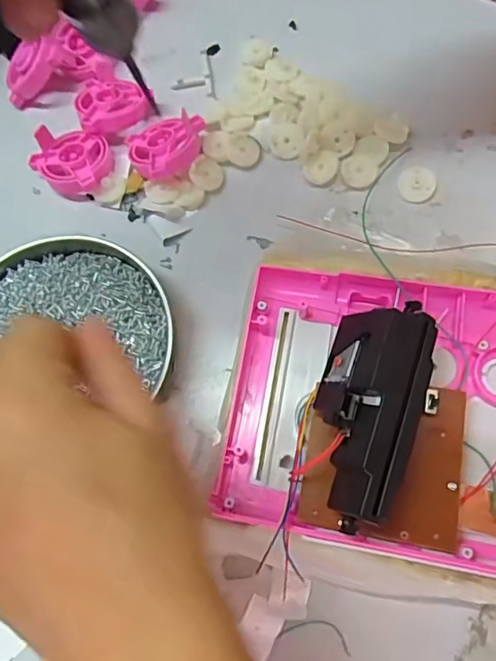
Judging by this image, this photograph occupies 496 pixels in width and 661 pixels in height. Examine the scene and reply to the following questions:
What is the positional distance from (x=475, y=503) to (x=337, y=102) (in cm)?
26.5

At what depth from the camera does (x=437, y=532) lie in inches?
9.32

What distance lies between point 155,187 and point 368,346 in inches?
7.46

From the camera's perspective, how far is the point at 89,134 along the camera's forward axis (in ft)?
1.165

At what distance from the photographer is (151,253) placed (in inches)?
13.35

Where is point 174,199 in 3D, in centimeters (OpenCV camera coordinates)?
(-4.9, -8.6, 34.4)

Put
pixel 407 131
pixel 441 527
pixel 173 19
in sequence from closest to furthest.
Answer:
pixel 441 527 < pixel 407 131 < pixel 173 19

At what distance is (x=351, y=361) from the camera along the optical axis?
24.2cm

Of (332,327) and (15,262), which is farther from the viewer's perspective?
(15,262)

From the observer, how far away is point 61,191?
351 mm

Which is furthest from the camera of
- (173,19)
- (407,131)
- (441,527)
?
(173,19)

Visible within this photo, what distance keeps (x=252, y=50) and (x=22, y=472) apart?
34.5 cm

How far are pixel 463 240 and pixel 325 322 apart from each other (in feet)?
0.379

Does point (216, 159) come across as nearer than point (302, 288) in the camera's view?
No

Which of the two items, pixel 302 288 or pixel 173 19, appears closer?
pixel 302 288

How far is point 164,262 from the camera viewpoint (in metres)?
0.337

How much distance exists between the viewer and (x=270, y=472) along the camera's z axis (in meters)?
0.260

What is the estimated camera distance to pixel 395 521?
0.240m

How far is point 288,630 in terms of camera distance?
261 millimetres

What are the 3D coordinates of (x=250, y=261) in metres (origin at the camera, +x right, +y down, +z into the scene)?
(0.001, -0.044, 0.332)

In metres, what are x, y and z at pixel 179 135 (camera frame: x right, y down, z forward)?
(-0.045, -0.128, 0.340)

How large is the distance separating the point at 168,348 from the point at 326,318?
9.2 cm

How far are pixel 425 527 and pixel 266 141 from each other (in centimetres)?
25.8
